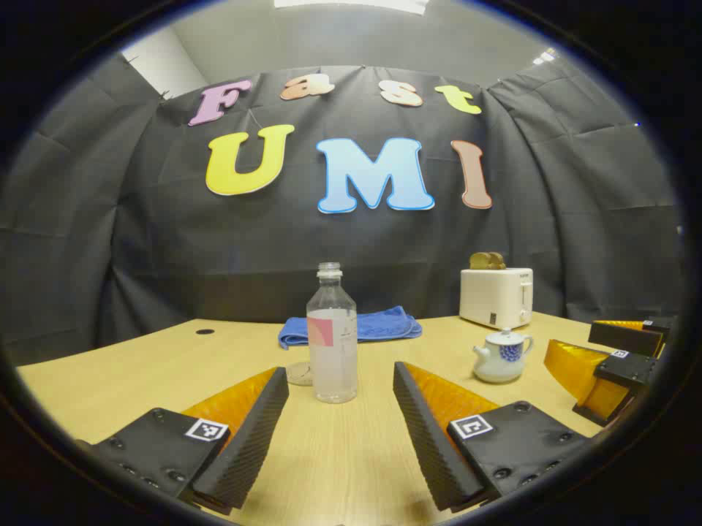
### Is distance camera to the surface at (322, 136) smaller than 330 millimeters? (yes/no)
No

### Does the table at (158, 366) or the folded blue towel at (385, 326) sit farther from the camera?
folded blue towel

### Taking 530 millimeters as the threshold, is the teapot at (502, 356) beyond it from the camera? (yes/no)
No

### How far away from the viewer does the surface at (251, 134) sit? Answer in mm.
721

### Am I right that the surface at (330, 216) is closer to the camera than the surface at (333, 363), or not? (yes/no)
No

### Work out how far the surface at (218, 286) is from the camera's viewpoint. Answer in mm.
707

